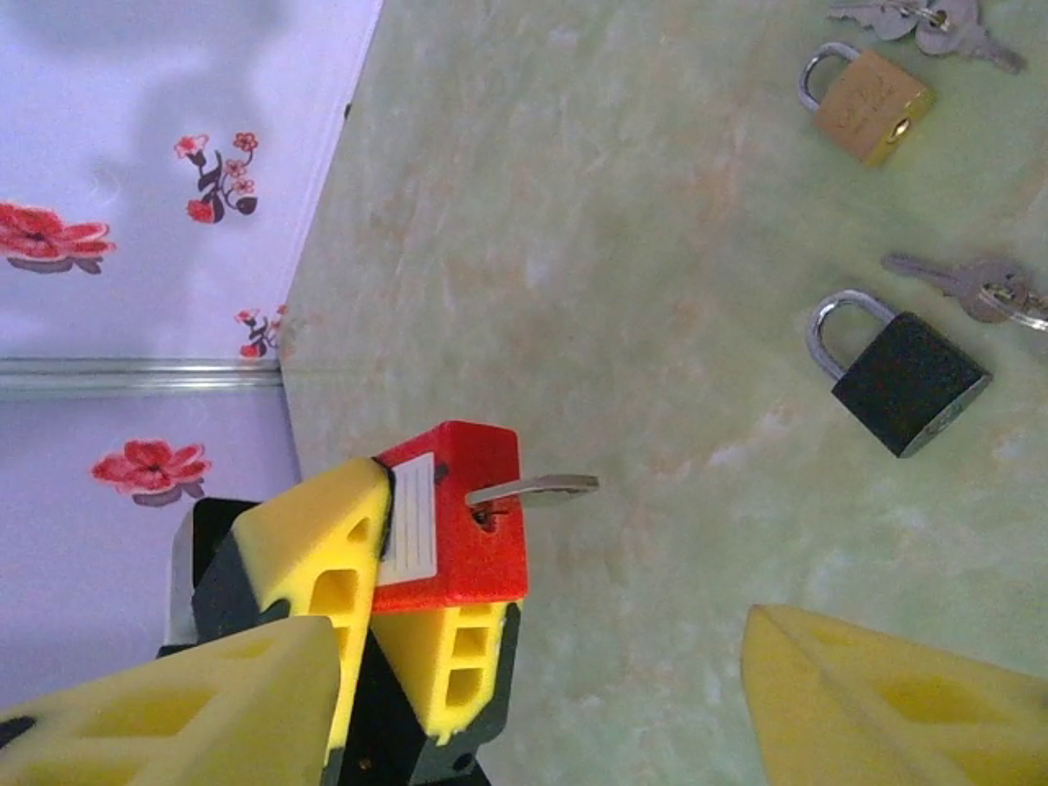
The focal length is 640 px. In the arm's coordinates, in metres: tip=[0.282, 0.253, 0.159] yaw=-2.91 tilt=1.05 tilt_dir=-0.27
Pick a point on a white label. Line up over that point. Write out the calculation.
White label: pixel (410, 560)
Spot straight below the gripper: (987, 518)
Offset right in the image ≈ -0.056 m
Offset up in the image ≈ 0.000 m
Image right, in the arm's axes = (cos(yaw), sin(yaw)) = (cos(-2.91), sin(-2.91)) = (-0.973, -0.230)
Image up, in the arm's axes = (-sin(yaw), cos(yaw)) = (0.230, -0.973)
Move = offset right · image right + offset up · image up = -0.056 · (-0.973, -0.230) + 0.000 · (0.230, -0.973) = (0.054, 0.013) m
Target = tip + move = (0.282, 0.253) + (0.054, 0.013) = (0.336, 0.266) m
Distance to move = √(0.054² + 0.013²) = 0.056 m
Already lined up (within 0.02 m)? 0.056 ≥ 0.02, so no
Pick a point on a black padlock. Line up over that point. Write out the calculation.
Black padlock: pixel (911, 380)
Spot straight below the gripper: (987, 518)
Offset right in the image ≈ -0.013 m
Offset up in the image ≈ 0.038 m
Image right, in the arm's axes = (cos(yaw), sin(yaw)) = (cos(-2.91), sin(-2.91)) = (-0.973, -0.230)
Image up, in the arm's axes = (-sin(yaw), cos(yaw)) = (0.230, -0.973)
Move = offset right · image right + offset up · image up = -0.013 · (-0.973, -0.230) + 0.038 · (0.230, -0.973) = (0.021, -0.034) m
Target = tip + move = (0.282, 0.253) + (0.021, -0.034) = (0.303, 0.219) m
Distance to move = √(0.021² + (-0.034)²) = 0.040 m
Already lined up (within 0.02 m)? 0.040 ≥ 0.02, so no
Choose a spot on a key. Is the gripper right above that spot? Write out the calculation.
Key: pixel (955, 31)
Spot straight below the gripper: (987, 518)
Offset right in the image ≈ -0.004 m
Offset up in the image ≈ 0.132 m
Image right, in the arm's axes = (cos(yaw), sin(yaw)) = (cos(-2.91), sin(-2.91)) = (-0.973, -0.230)
Image up, in the arm's axes = (-sin(yaw), cos(yaw)) = (0.230, -0.973)
Move = offset right · image right + offset up · image up = -0.004 · (-0.973, -0.230) + 0.132 · (0.230, -0.973) = (0.034, -0.128) m
Target = tip + move = (0.282, 0.253) + (0.034, -0.128) = (0.316, 0.125) m
Distance to move = √(0.034² + (-0.128)²) = 0.132 m
Lined up (within 0.02 m)? 0.132 ≥ 0.02, so no
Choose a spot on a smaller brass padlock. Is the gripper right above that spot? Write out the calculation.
Smaller brass padlock: pixel (875, 102)
Spot straight below the gripper: (987, 518)
Offset right in the image ≈ -0.021 m
Offset up in the image ≈ 0.119 m
Image right, in the arm's axes = (cos(yaw), sin(yaw)) = (cos(-2.91), sin(-2.91)) = (-0.973, -0.230)
Image up, in the arm's axes = (-sin(yaw), cos(yaw)) = (0.230, -0.973)
Move = offset right · image right + offset up · image up = -0.021 · (-0.973, -0.230) + 0.119 · (0.230, -0.973) = (0.048, -0.111) m
Target = tip + move = (0.282, 0.253) + (0.048, -0.111) = (0.330, 0.142) m
Distance to move = √(0.048² + (-0.111)²) = 0.121 m
Lined up (within 0.02 m)? 0.121 ≥ 0.02, so no
